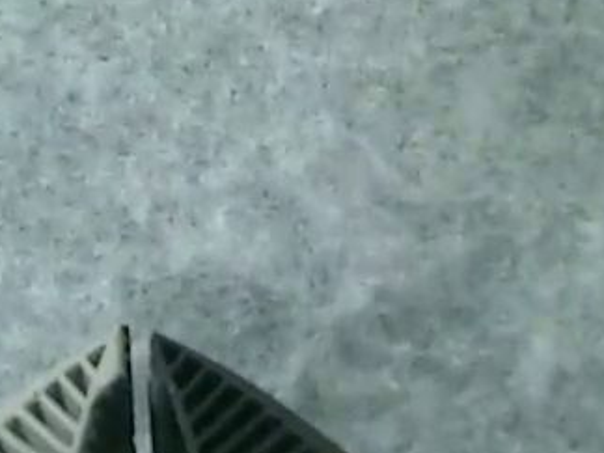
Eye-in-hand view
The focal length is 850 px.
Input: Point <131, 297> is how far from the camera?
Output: Estimated at 17 cm.
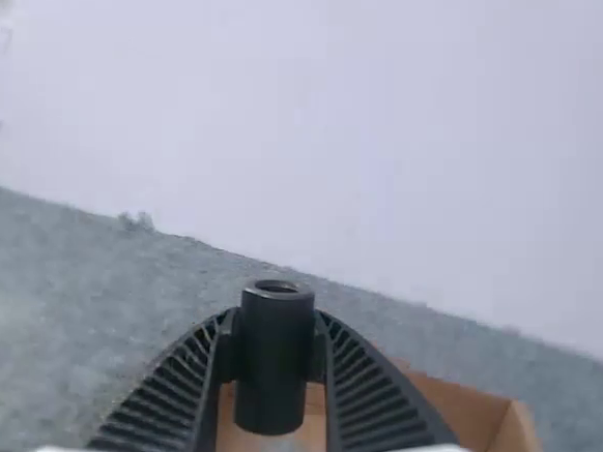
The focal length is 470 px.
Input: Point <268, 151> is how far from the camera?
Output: Estimated at 42 cm.
